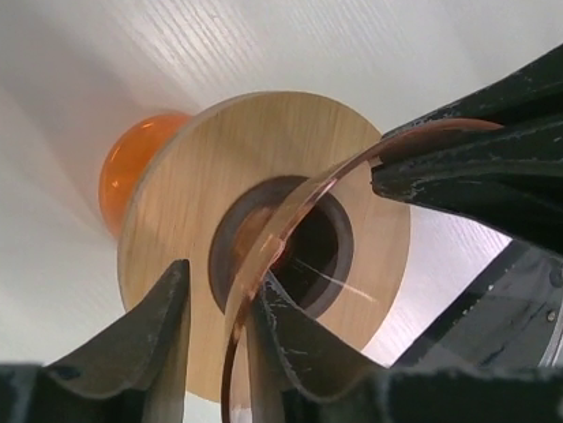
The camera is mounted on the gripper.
[request] Looking at this photo, what's the depth of the surface at (184, 300)? Answer in cm.
[reply] 12.8
[request] If I drew a straight line from the surface at (229, 119) to the surface at (484, 63), how long would it be? Answer in cm.
[reply] 29.6
[request] Between the surface at (327, 315) and the surface at (217, 118), how far is it? Answer in cm.
[reply] 9.3
[request] At what distance from the camera does the surface at (229, 119) appear? Answer in cm.
[reply] 18.9
[request] which is nearer, the surface at (532, 299) or the surface at (484, 63)
[reply] surface at (484, 63)
